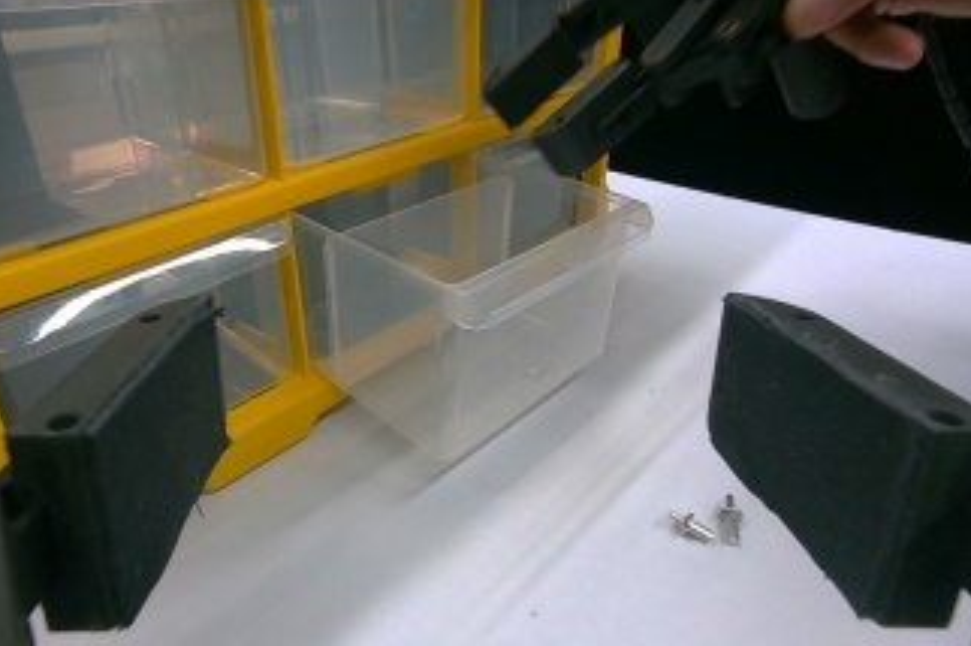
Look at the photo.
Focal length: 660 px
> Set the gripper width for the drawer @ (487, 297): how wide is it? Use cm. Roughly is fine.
14 centimeters.
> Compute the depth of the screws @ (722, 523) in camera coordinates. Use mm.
256 millimeters.
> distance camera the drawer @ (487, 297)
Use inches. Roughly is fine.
9 inches.
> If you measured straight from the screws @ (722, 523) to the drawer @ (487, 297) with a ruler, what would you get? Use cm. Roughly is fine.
14 centimeters.
